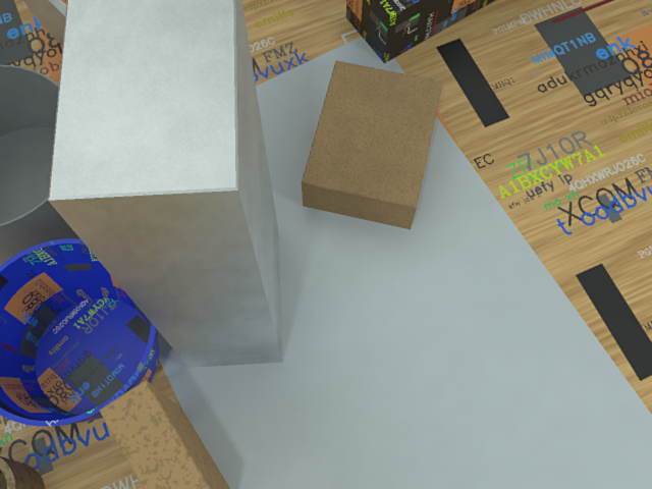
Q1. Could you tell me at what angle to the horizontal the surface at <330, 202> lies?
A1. approx. 90°

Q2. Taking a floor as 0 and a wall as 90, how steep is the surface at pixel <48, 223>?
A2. approx. 88°

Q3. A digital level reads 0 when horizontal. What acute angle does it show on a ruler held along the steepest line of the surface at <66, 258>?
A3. approx. 79°

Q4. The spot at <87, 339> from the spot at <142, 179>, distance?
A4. approx. 268mm

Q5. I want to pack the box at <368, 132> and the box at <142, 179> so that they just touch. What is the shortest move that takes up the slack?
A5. approx. 23mm

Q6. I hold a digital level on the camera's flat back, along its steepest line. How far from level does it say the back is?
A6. approx. 22°

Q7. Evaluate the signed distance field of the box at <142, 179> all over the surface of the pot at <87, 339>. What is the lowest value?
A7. approx. 6mm

